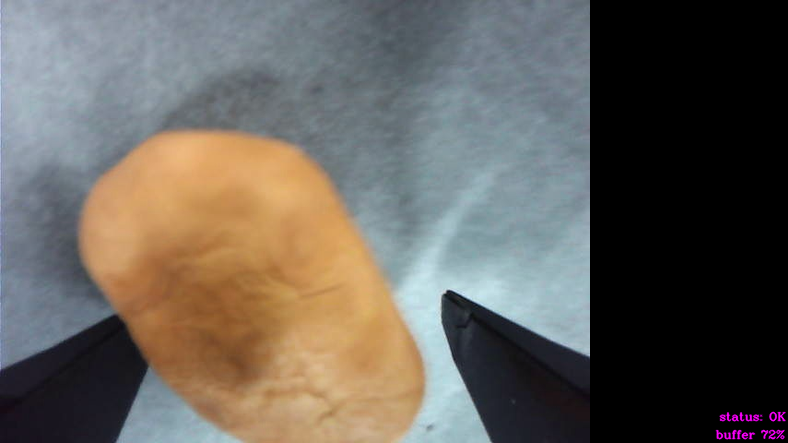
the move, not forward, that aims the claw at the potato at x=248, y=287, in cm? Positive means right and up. [-1.2, 2.3]
